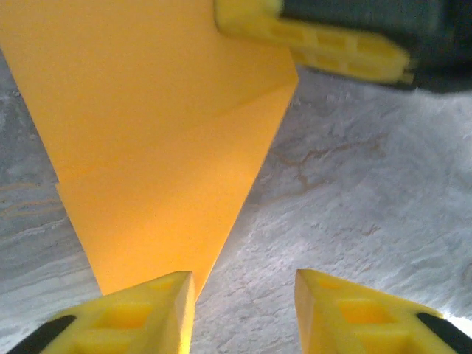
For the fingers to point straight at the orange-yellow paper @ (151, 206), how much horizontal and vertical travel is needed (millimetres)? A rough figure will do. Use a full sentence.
For a straight-on approach to the orange-yellow paper @ (151, 206), shift the end effector 38 mm left and 9 mm up.

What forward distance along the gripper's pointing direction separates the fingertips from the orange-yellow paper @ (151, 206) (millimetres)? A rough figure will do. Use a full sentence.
The approach depth from the fingertips to the orange-yellow paper @ (151, 206) is about 34 mm.

